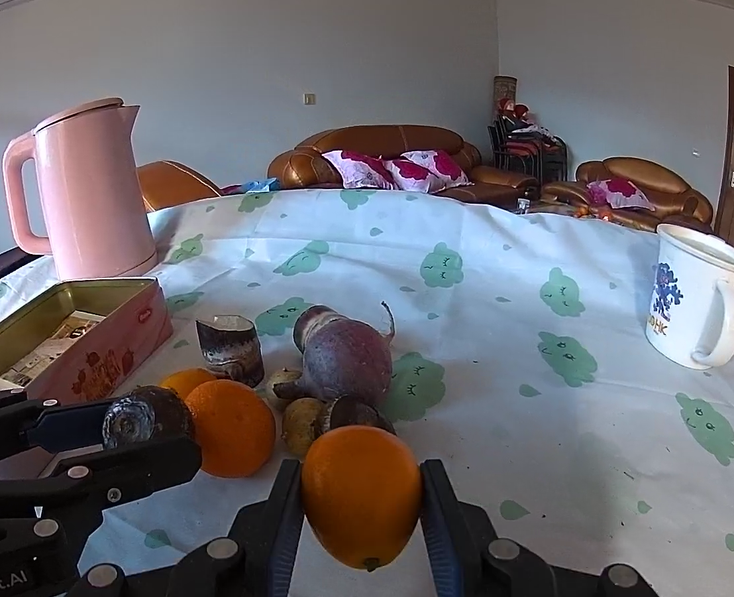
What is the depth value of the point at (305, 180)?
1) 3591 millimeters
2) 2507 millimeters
2) 2507 millimeters

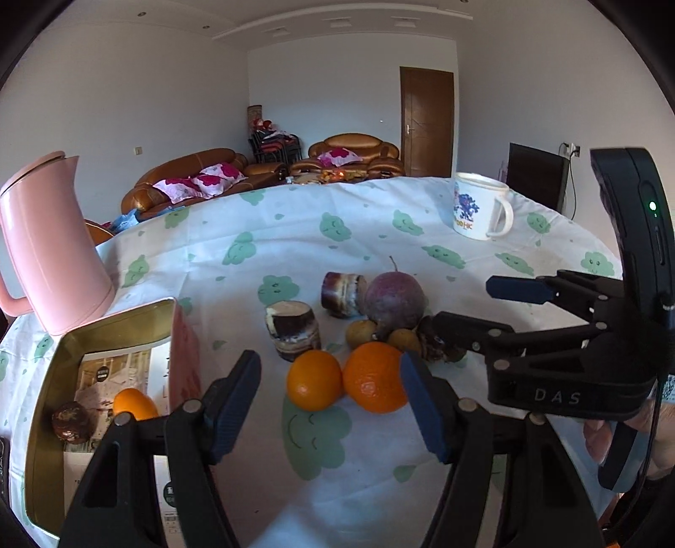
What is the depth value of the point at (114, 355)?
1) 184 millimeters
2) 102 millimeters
1) 184 millimeters

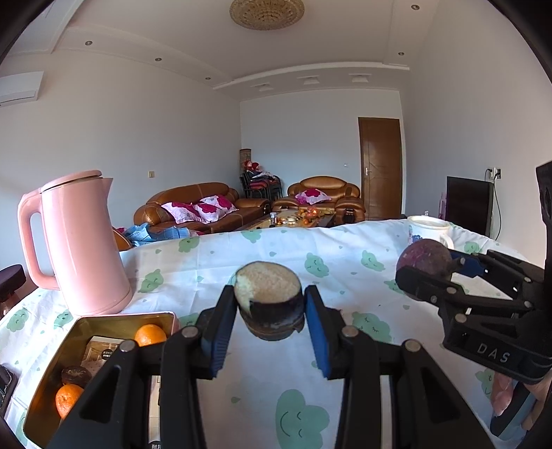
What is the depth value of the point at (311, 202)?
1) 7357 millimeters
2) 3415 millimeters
2) 3415 millimeters

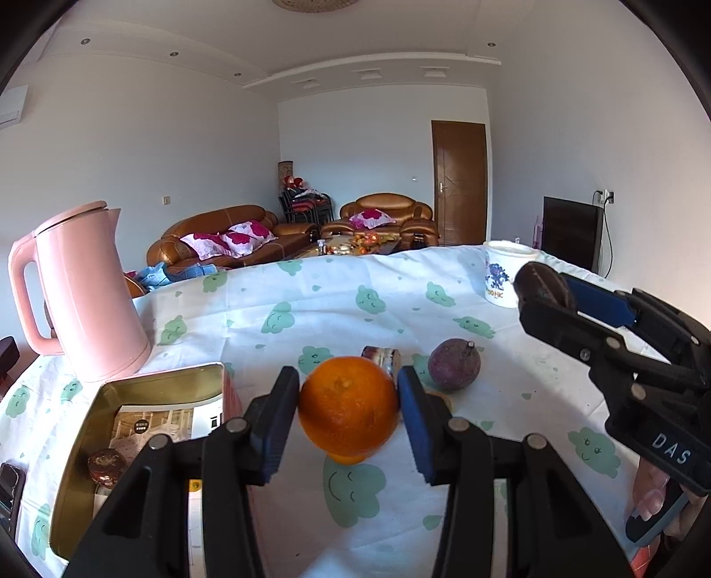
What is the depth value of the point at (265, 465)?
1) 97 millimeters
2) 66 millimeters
2) 66 millimeters

